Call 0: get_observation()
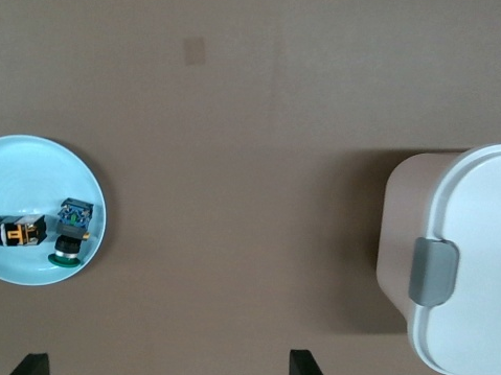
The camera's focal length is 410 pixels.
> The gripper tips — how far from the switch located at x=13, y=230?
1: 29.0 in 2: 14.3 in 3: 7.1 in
2
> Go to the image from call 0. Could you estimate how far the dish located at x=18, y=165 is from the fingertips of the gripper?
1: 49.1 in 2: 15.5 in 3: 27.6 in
2
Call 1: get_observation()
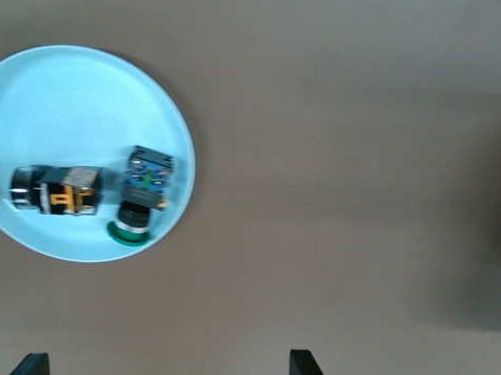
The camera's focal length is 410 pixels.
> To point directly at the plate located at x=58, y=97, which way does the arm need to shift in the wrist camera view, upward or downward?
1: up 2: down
1
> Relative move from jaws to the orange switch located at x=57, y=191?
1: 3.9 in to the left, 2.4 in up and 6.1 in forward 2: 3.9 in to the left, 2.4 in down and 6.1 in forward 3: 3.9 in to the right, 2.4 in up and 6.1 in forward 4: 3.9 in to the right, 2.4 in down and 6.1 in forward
1
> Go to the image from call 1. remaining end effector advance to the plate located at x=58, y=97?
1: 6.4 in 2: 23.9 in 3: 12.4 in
1
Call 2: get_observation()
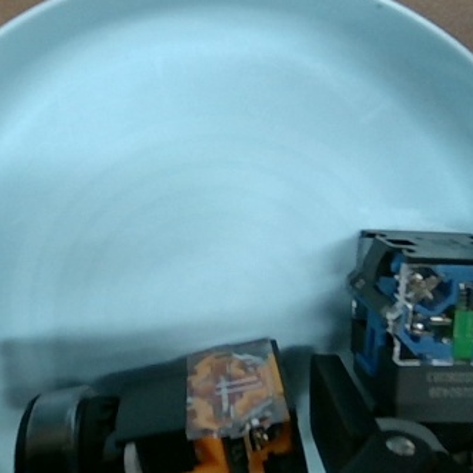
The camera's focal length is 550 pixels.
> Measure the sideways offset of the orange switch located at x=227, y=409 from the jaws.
0.8 in to the right
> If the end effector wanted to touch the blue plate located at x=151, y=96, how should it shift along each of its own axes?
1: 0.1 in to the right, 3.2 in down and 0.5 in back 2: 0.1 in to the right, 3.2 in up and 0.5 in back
2
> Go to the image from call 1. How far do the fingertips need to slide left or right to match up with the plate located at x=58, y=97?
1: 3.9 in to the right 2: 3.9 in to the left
2
